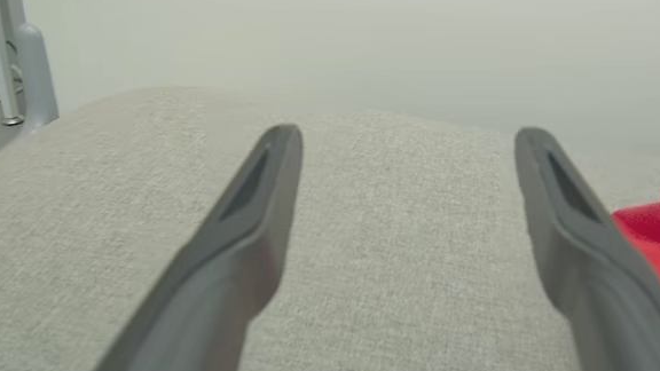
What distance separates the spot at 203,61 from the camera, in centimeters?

I'd estimate 80.1 centimeters.

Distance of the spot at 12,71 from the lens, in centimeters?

101.2 centimeters, roughly.

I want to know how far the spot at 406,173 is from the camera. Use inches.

The camera is 14.0 inches from the spot at 406,173.

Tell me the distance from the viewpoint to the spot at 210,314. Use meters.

About 0.075 meters.

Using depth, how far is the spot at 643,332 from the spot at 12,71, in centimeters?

Roughly 112.3 centimeters.

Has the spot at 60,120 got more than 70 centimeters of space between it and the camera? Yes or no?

No.

